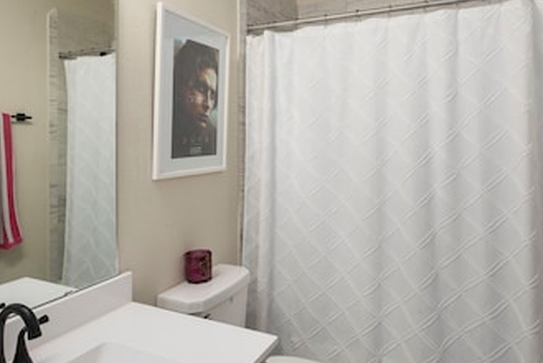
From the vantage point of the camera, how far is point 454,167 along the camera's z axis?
159 cm

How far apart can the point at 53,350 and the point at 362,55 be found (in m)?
1.48

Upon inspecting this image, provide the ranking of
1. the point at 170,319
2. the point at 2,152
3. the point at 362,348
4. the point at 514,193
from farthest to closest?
the point at 362,348
the point at 514,193
the point at 170,319
the point at 2,152

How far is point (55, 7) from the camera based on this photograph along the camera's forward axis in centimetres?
105

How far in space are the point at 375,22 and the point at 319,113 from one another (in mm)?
450

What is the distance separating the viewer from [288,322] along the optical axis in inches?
76.9

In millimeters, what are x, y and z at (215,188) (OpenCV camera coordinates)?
(-244, 20, 1802)

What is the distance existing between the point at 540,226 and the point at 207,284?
1.22 meters

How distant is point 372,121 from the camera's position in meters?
1.71

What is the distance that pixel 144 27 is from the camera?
1.33 m

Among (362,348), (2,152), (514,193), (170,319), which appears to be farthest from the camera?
(362,348)

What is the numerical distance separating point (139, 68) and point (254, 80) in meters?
0.70

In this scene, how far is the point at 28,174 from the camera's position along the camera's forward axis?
104cm

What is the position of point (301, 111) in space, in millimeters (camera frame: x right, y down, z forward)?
(136, -330, 1843)

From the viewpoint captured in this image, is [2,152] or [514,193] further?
[514,193]

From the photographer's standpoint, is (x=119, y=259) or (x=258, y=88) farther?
(x=258, y=88)

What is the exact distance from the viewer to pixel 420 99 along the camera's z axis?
1.62 meters

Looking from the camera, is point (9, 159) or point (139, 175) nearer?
point (9, 159)

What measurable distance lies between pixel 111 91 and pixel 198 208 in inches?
24.9

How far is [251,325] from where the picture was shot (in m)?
2.05

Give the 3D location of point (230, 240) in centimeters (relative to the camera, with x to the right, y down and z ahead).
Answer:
(-19, 26, 194)

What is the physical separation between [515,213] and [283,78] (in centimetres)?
108

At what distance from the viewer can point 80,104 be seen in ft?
3.73
